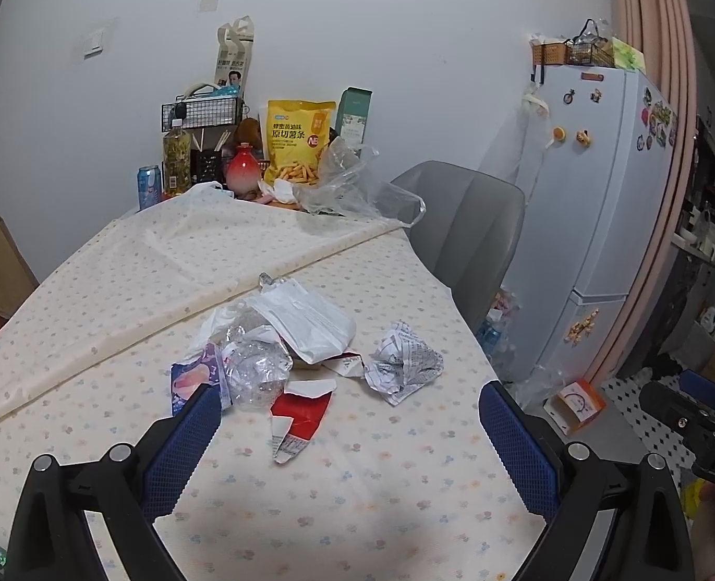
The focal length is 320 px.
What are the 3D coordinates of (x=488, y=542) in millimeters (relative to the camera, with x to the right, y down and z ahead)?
(100, 187, 169)

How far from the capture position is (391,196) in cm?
69.4

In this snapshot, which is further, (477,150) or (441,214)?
(477,150)

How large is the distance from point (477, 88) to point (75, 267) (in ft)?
4.564

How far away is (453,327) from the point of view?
1.357 feet

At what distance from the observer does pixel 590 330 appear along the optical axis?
1.065m

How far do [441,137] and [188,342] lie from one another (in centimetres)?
115.6

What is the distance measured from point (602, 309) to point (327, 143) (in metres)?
1.198

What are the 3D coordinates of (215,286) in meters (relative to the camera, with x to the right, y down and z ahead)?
(-0.180, -0.006, 0.380)

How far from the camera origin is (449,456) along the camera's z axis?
24.1 cm

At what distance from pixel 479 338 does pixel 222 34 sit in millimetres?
1384

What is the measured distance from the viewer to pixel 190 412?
0.276ft

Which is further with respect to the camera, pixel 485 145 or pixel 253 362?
pixel 485 145

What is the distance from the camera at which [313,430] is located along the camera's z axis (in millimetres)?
248

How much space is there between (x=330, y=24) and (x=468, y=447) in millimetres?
1229

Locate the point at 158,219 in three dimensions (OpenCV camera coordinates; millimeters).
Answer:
(-403, -146, 551)

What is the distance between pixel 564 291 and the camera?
40.42 inches

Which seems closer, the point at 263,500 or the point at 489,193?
the point at 263,500

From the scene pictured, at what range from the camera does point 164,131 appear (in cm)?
77.2

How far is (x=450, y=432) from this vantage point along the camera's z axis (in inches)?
10.41

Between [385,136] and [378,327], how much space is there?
92.3 cm

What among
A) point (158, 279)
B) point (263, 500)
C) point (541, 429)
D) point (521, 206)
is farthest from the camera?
point (521, 206)

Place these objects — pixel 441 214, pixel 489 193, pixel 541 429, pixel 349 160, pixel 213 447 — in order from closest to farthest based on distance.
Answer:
pixel 541 429
pixel 213 447
pixel 349 160
pixel 489 193
pixel 441 214
